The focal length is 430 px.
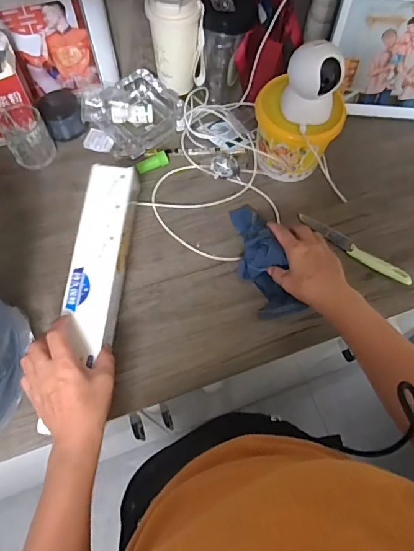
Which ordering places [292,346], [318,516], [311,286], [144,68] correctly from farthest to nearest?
1. [144,68]
2. [292,346]
3. [311,286]
4. [318,516]

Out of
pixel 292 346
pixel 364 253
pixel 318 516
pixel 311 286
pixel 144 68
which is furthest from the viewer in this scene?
pixel 144 68

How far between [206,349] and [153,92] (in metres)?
0.48

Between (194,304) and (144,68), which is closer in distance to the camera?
(194,304)

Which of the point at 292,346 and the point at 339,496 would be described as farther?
the point at 292,346

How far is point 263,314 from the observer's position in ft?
2.04

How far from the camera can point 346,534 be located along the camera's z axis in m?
0.26

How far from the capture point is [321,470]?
0.33 metres

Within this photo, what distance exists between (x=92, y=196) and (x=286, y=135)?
29.8 centimetres

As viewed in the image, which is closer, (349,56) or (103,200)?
(103,200)

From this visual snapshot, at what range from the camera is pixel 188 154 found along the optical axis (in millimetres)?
729

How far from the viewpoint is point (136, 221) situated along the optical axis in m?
0.69

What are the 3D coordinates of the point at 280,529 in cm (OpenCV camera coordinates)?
(4.6, 15.9, 28.6)

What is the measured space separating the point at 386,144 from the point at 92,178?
0.55m

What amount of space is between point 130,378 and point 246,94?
1.687 feet

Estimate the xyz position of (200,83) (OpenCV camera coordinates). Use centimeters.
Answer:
(-1.3, -35.0, 74.0)

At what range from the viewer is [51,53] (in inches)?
26.62

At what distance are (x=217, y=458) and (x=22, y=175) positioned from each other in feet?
1.77

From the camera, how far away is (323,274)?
0.54 m

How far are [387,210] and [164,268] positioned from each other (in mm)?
383

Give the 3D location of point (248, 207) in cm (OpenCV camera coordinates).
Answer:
(6.8, -11.4, 69.1)

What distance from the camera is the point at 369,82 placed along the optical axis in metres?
0.73

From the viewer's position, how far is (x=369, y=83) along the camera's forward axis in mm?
733
